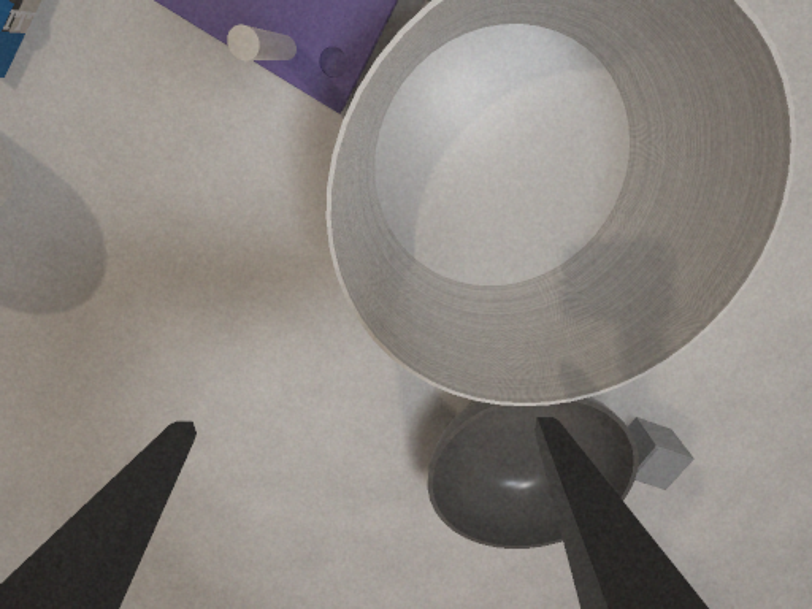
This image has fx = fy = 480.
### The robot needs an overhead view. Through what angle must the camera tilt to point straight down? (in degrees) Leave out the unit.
27

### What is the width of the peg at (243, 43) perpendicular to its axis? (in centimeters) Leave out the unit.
0.9

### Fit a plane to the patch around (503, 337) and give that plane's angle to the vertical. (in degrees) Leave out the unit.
9

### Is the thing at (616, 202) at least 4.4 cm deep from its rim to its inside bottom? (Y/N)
Y

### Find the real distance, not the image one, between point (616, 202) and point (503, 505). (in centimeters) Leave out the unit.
21.5

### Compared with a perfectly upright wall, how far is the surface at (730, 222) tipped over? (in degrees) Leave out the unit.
4

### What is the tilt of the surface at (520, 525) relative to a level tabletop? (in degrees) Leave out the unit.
66

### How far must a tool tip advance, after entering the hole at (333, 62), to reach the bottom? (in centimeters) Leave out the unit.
0.6

